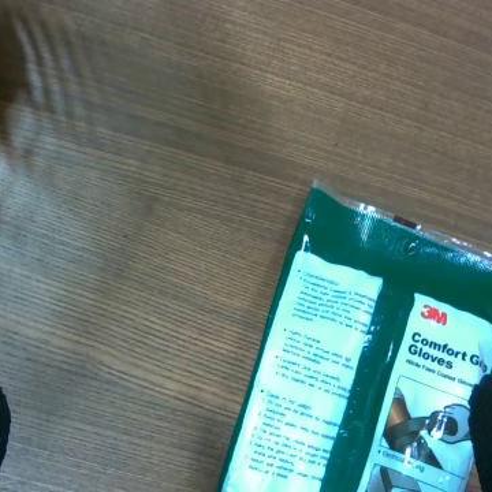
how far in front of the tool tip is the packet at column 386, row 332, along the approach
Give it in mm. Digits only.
126

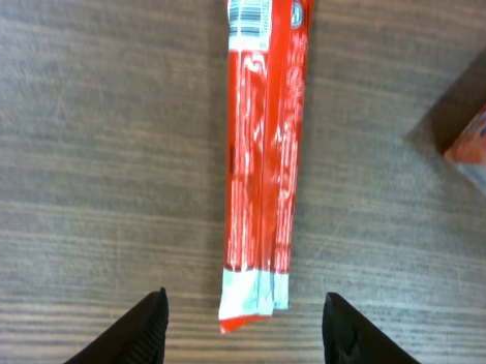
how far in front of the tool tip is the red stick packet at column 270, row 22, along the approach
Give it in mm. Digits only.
51

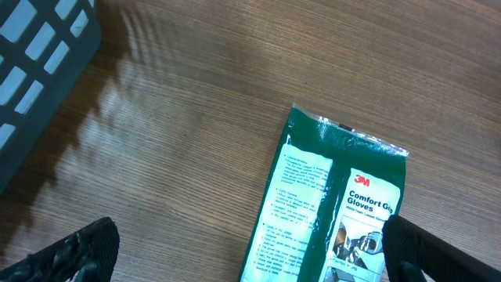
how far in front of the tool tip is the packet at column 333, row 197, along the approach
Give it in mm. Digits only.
122

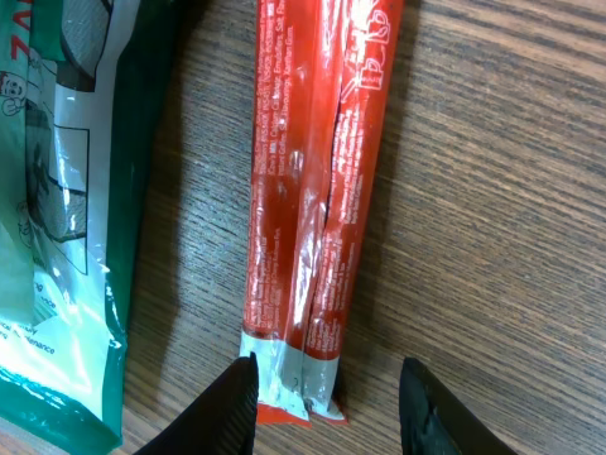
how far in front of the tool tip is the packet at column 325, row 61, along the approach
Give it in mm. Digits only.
14

